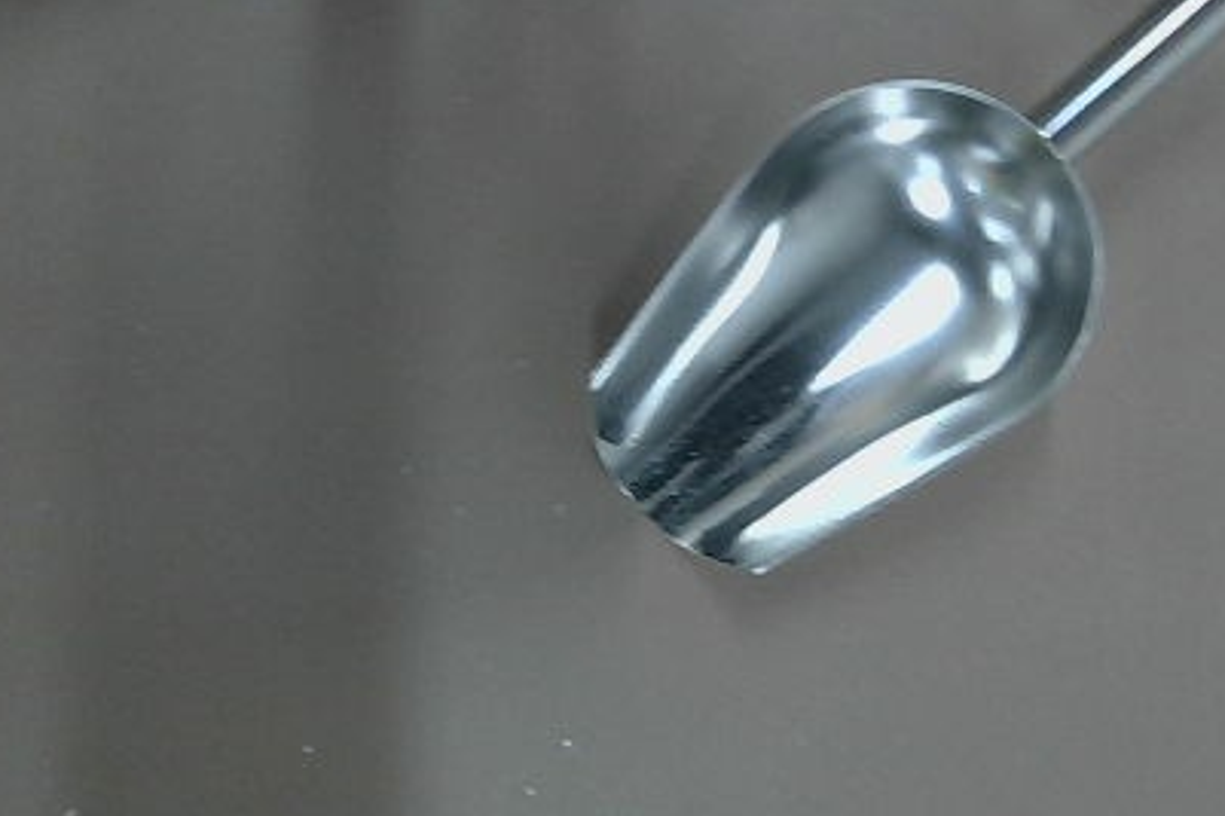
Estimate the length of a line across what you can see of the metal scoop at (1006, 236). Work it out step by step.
Real size ~ 8.9 cm
Endpoints: (859, 89), (1090, 320)
Apparent size = sqrt((1090 - 859)**2 + (320 - 89)**2) = 327 px
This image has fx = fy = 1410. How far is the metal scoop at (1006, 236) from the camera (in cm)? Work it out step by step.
Depth = focal length * real size / apparent size = 1410 * 8.9 / 327 = 38.4 cm
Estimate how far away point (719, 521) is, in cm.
38.3
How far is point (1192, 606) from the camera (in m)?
0.406
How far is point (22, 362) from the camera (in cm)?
39.2
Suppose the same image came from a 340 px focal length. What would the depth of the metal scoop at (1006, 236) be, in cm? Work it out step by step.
Depth = focal length * real size / apparent size = 340 * 8.9 / 327 = 9.3 cm
